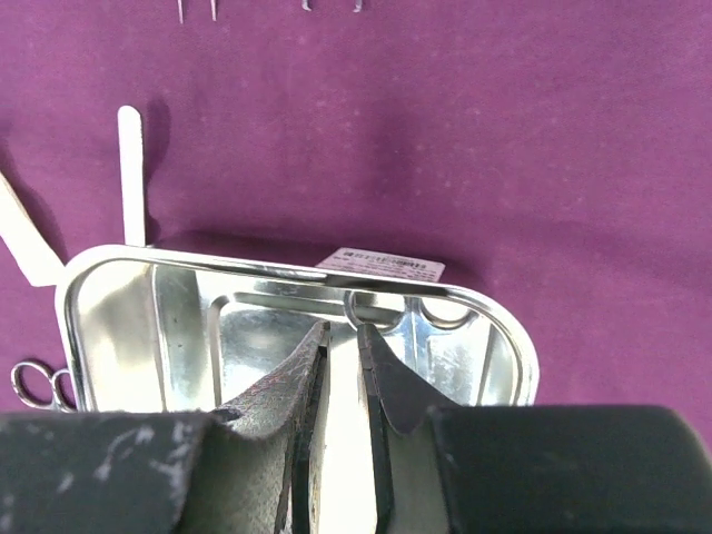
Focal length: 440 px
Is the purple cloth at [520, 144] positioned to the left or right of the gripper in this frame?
right
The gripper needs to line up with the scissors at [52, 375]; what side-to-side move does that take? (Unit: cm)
left by 15.1 centimetres
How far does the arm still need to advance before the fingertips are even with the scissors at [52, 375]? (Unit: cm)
2.1 centimetres
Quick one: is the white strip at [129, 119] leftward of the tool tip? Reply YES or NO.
YES
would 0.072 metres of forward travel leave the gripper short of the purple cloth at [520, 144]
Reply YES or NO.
NO
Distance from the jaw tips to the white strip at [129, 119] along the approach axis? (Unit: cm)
6.4 centimetres
